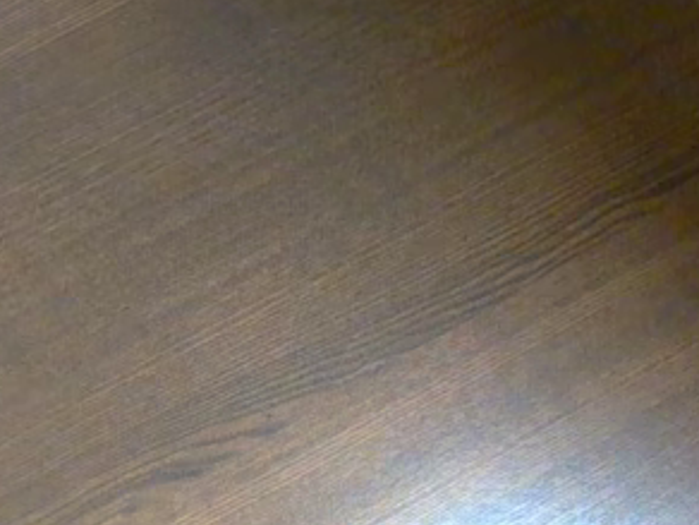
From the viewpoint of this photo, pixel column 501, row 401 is 0.488 metres away.
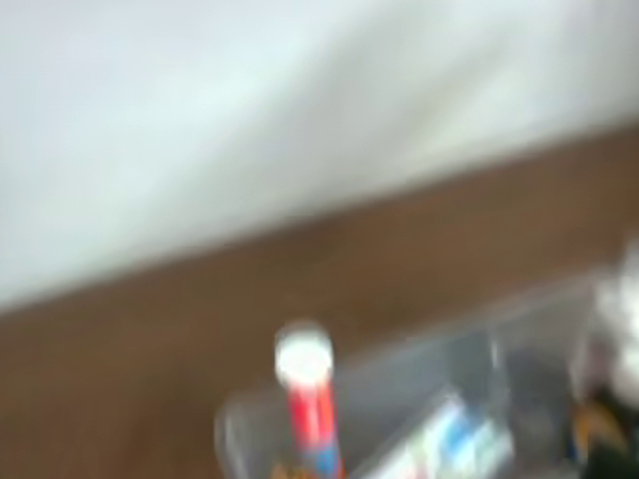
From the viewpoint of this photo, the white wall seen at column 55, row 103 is 0.546 metres away.
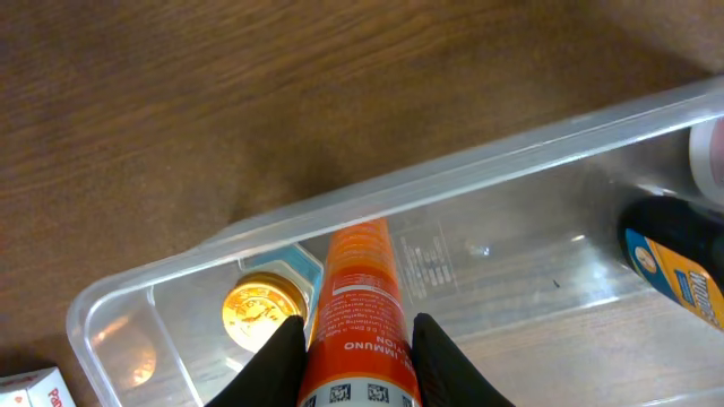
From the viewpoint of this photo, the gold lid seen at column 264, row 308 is 0.169 metres away.
